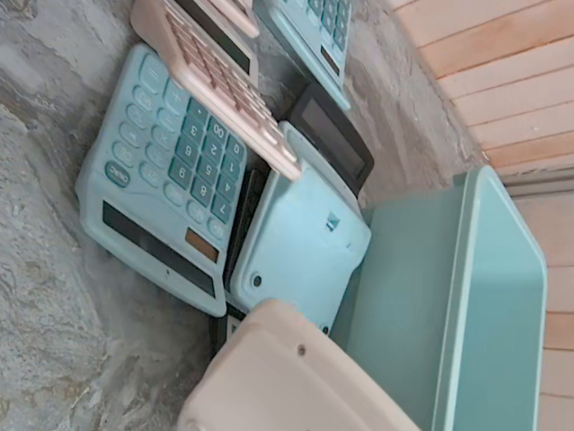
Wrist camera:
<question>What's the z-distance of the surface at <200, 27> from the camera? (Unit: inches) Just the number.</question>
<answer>15.3</answer>
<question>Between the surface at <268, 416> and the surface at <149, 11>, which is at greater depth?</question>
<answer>surface at <149, 11></answer>
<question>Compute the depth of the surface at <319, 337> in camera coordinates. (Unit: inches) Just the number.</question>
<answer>7.6</answer>
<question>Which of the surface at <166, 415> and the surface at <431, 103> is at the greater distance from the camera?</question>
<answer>surface at <431, 103></answer>
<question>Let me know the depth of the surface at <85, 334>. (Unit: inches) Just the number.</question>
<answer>12.8</answer>
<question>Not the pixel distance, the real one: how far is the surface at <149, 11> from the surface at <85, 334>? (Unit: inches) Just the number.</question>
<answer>7.4</answer>
